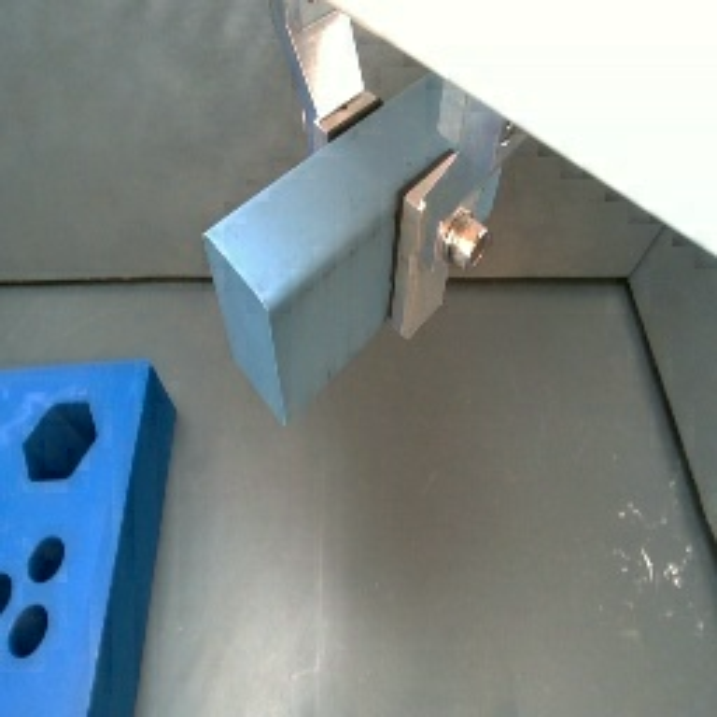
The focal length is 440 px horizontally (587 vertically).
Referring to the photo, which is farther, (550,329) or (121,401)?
(550,329)

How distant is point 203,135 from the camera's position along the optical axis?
1.151ft

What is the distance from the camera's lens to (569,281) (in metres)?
0.373

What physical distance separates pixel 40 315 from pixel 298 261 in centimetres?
36.3

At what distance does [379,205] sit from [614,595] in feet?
0.839

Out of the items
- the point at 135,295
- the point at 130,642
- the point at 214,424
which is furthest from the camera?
the point at 135,295

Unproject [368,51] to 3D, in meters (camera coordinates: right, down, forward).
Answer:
(0.014, -0.178, 0.334)

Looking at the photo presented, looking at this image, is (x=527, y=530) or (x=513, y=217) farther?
(x=513, y=217)

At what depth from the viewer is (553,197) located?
350 mm

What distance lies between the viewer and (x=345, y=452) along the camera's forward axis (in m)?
0.311

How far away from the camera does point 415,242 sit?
0.405 ft

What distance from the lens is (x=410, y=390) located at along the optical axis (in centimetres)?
33.1

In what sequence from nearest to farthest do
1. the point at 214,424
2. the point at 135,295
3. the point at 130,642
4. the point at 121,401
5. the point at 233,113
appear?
the point at 130,642 → the point at 121,401 → the point at 214,424 → the point at 233,113 → the point at 135,295

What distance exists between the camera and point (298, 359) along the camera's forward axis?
0.118 meters

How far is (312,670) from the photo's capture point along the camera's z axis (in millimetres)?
253

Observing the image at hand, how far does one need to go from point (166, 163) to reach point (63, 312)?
0.431 feet

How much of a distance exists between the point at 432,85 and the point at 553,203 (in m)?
0.248

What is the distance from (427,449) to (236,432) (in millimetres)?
137

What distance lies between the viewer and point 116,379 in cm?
28.0

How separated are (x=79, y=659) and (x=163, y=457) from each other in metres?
0.108

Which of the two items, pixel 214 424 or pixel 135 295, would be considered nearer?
pixel 214 424

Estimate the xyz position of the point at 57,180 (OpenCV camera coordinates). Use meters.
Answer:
(-0.243, -0.113, 0.361)

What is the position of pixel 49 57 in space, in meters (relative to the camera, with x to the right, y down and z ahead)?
(-0.237, -0.180, 0.342)
